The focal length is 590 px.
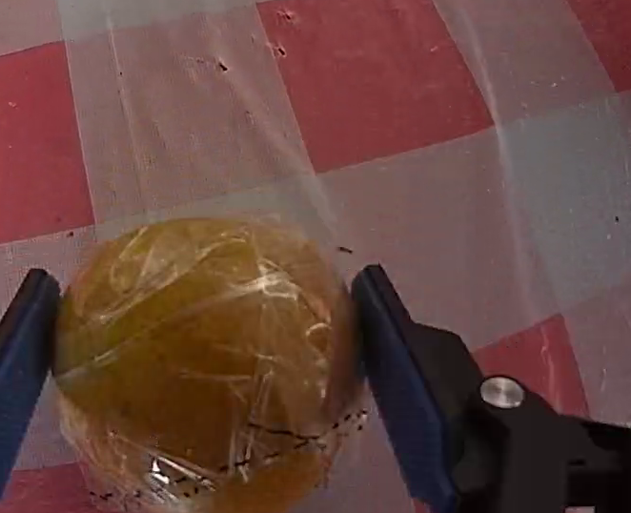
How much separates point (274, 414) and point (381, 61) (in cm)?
10.9

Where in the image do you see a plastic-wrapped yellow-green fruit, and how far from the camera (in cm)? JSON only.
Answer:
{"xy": [207, 371], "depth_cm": 9.3}

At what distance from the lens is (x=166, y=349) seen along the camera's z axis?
0.093 meters

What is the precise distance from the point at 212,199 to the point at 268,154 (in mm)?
19

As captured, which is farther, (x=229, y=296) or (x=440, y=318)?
(x=440, y=318)

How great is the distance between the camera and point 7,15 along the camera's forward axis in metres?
0.144

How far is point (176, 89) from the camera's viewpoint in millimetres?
149

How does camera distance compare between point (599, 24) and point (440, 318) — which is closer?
point (440, 318)

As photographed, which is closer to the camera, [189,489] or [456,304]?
[189,489]

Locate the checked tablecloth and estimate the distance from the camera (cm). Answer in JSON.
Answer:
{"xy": [364, 71], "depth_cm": 16.1}

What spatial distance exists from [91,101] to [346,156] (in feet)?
0.229

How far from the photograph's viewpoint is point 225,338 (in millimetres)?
95

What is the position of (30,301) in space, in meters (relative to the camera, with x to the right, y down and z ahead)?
(-0.052, 0.010, 0.100)

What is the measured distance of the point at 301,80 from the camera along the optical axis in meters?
0.157

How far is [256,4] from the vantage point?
0.160 metres

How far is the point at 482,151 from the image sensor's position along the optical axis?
0.163 metres

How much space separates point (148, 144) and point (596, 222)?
13.2 centimetres

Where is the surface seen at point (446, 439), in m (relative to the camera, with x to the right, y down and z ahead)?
(0.019, 0.027, 0.081)

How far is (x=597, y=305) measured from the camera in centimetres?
15.9
